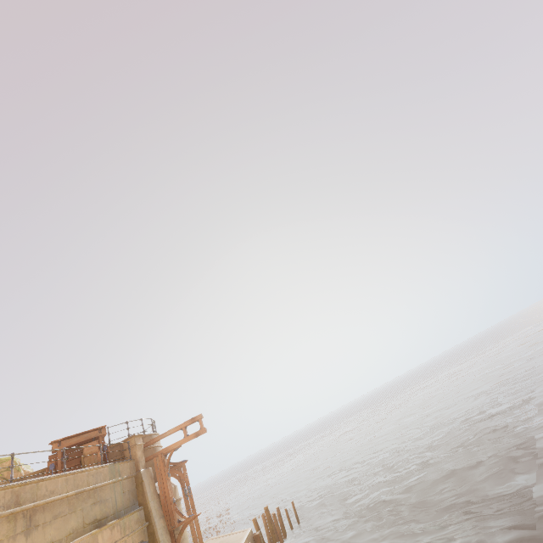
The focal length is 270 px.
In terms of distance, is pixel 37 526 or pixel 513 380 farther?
pixel 513 380

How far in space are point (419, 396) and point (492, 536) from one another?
63.0m

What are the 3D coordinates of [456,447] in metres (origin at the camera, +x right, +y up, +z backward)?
(13.93, -13.29, -20.50)

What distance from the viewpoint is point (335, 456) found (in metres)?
44.6

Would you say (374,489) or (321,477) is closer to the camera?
(374,489)

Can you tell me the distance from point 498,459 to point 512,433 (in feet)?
11.8

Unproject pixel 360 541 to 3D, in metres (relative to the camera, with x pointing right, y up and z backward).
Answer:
(4.75, -14.47, -14.54)

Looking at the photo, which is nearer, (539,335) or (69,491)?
(69,491)

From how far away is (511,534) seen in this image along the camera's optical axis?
9555 millimetres

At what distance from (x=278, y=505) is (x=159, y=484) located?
984 inches

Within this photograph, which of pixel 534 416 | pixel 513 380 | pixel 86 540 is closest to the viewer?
pixel 86 540

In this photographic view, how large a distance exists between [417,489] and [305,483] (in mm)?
24538

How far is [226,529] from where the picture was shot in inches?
1355

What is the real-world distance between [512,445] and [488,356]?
68.8m

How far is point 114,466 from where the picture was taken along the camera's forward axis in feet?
41.7

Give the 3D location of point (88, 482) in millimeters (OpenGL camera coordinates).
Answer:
(-7387, -8518, -10969)

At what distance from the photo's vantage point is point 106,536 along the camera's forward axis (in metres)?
10.4

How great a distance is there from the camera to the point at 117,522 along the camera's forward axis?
36.7 ft

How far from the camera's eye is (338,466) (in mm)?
35656

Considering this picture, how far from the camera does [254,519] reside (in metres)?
17.5

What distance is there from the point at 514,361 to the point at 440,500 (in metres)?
41.0

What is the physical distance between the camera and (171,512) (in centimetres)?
1376

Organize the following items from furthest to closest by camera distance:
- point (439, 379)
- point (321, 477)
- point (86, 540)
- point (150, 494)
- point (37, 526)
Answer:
point (439, 379) → point (321, 477) → point (150, 494) → point (86, 540) → point (37, 526)
